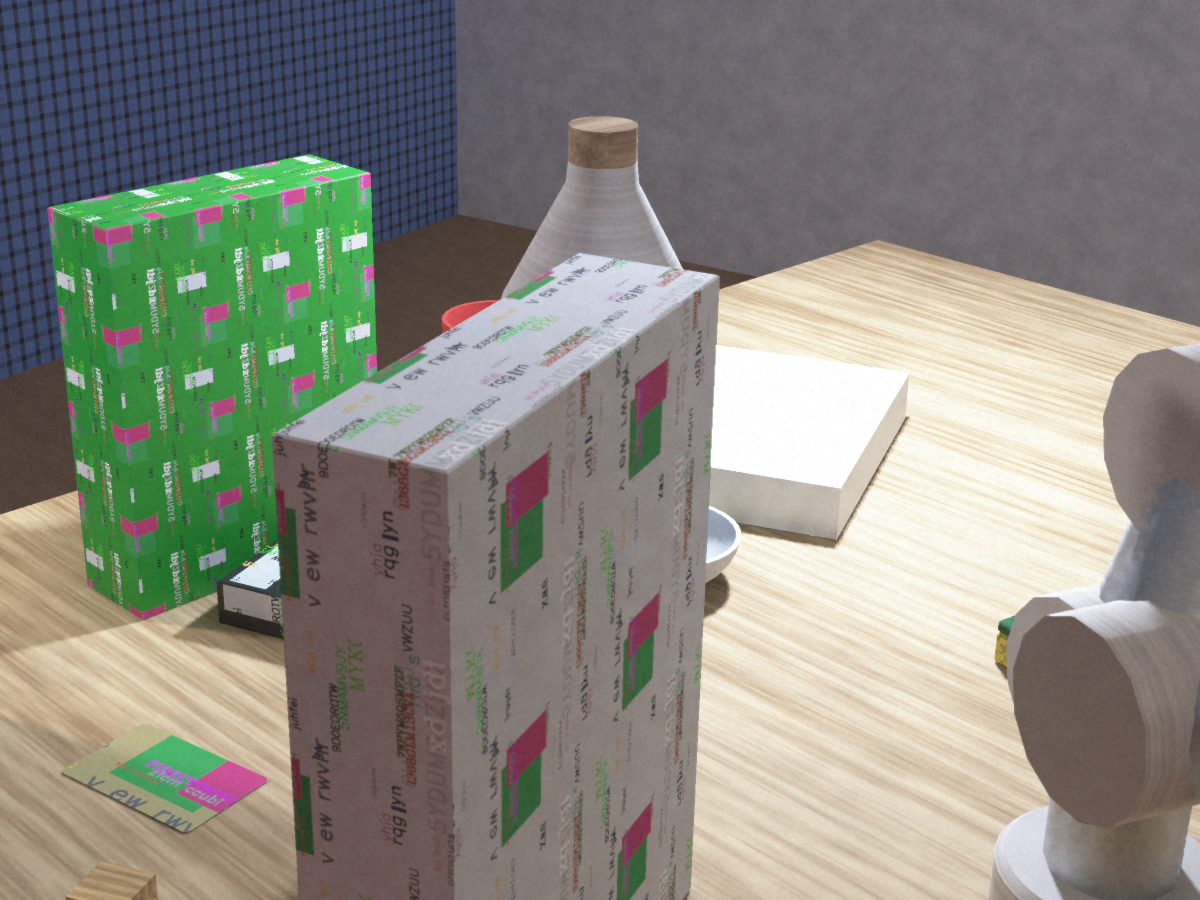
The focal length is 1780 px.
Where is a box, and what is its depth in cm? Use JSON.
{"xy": [204, 359], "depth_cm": 97.2}
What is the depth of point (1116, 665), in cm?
57.5
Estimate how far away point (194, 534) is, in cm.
100.3
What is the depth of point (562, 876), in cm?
63.9
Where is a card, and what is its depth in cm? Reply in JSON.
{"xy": [165, 777], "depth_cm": 85.3}
